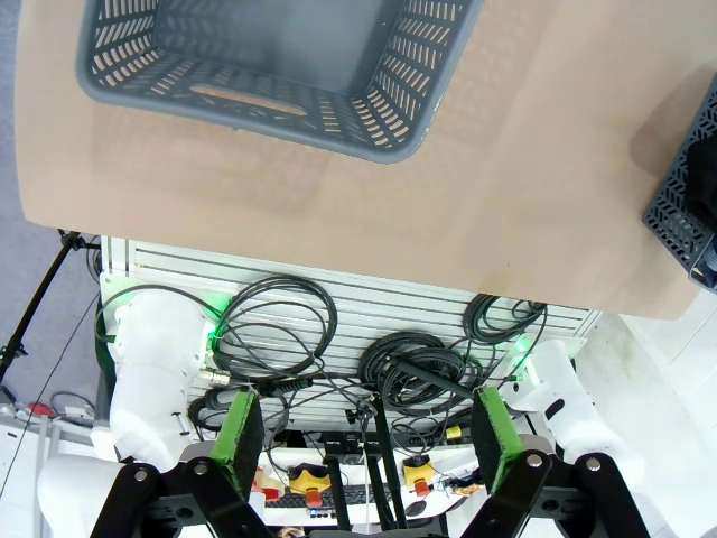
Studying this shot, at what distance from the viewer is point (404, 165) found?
0.40 meters

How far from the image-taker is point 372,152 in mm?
247

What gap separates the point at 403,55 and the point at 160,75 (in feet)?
0.59

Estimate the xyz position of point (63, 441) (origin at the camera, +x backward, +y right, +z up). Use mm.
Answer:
(-1766, -1715, -987)

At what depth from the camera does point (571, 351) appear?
0.92 m

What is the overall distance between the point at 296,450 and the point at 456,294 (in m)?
0.52

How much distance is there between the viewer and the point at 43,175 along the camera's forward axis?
12.73 inches

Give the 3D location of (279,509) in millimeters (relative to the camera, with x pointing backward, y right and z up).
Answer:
(-950, -210, -640)

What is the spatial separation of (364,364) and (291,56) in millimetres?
595

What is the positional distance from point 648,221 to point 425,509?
1.03 m

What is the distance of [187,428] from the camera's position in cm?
50.8

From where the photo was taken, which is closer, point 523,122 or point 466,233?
point 523,122

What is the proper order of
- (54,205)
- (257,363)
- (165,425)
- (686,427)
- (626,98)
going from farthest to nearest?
(686,427)
(257,363)
(165,425)
(626,98)
(54,205)

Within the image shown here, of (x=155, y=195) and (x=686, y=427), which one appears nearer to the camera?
(x=155, y=195)

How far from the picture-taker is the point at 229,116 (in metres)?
0.22

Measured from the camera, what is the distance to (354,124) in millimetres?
277

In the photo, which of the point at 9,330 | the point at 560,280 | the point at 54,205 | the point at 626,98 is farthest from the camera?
the point at 9,330

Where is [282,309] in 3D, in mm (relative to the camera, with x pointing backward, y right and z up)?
(-678, -127, -65)

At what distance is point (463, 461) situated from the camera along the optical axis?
0.98 m

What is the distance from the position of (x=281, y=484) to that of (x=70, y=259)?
1160 mm

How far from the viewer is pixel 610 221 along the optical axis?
49.1 cm

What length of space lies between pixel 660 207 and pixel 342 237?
455mm

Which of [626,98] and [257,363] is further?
[257,363]
